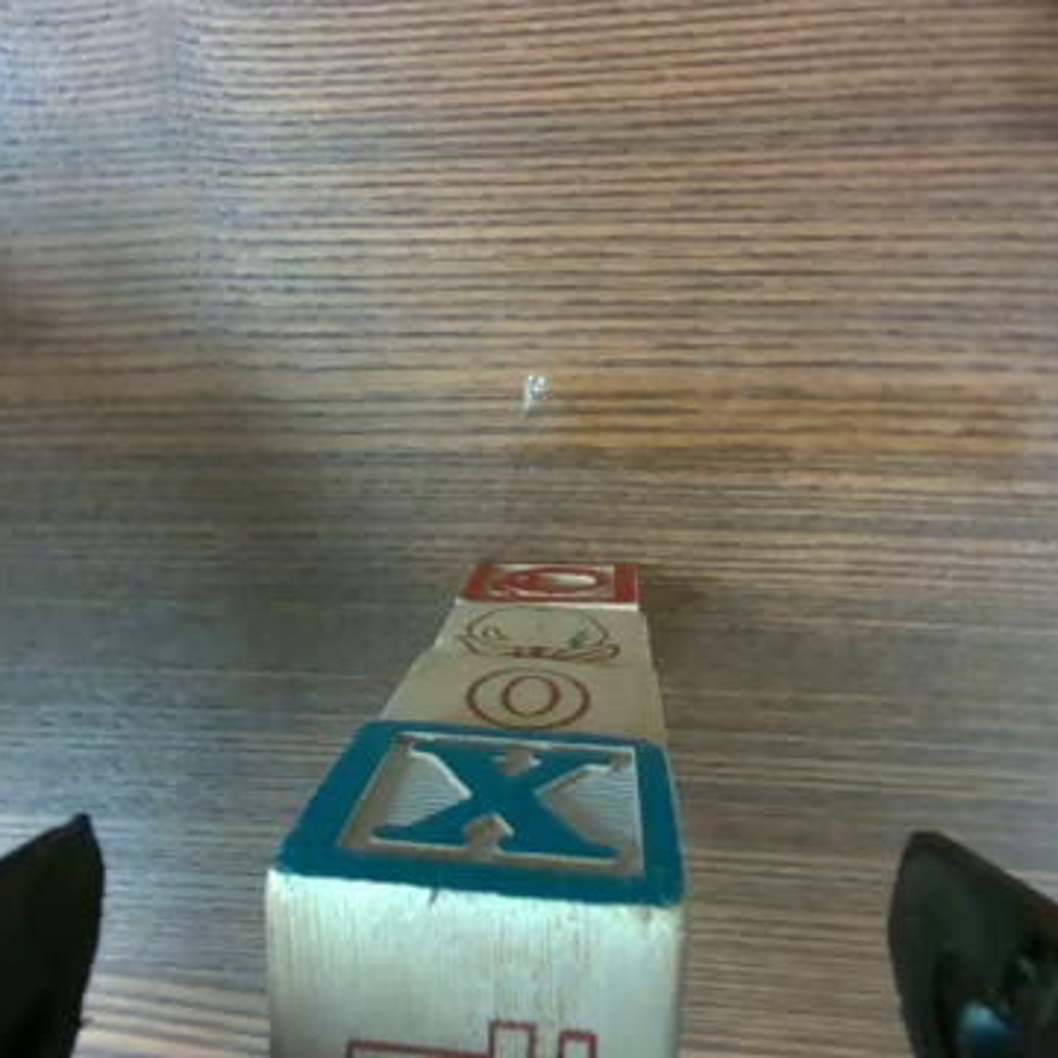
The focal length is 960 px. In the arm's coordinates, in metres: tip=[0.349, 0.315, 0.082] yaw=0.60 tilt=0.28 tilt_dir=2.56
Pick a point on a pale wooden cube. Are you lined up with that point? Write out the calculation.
Pale wooden cube: pixel (477, 897)
Where the gripper would land: (494, 877)
Offset right in the image ≈ 0.002 m
Offset up in the image ≈ 0.015 m (as if seen from straight overhead; perspective puts the point's pixel below the landing spot)
Image right, in the arm's axes = (cos(yaw), sin(yaw)) = (cos(0.60), sin(0.60)) = (0.825, 0.565)
Image up, in the arm's axes = (-sin(yaw), cos(yaw)) = (-0.565, 0.825)
Move = offset right * image right + offset up * image up = 0.002 * (0.825, 0.565) + 0.015 * (-0.565, 0.825) = (-0.007, 0.014) m
Target = tip + move = (0.349, 0.315) + (-0.007, 0.014) = (0.342, 0.329) m
Distance to move = sqrt((-0.007)^2 + 0.014^2) = 0.016 m
Lined up (within 0.02 m)? 0.016 < 0.02, so yes
